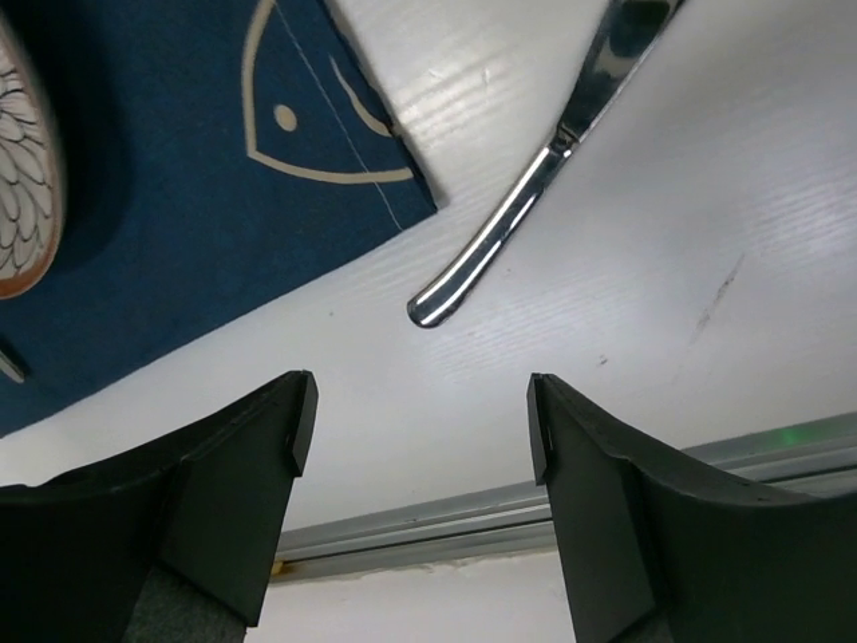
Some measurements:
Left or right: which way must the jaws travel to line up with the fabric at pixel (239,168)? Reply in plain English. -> Compared with the jaws, the fabric at pixel (239,168) is off to the left.
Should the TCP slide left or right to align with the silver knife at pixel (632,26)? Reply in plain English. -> Horizontally, the silver knife at pixel (632,26) is offset from the gripper to the right.
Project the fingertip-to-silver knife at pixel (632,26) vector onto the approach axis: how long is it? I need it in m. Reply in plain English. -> Moving straight along its axis, the tool tip reaches the level of the silver knife at pixel (632,26) after 0.114 metres.
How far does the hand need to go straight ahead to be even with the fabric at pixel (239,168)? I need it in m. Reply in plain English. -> Projected onto the approach axis, the distance from the fingertips to the fabric at pixel (239,168) comes to 0.136 metres.
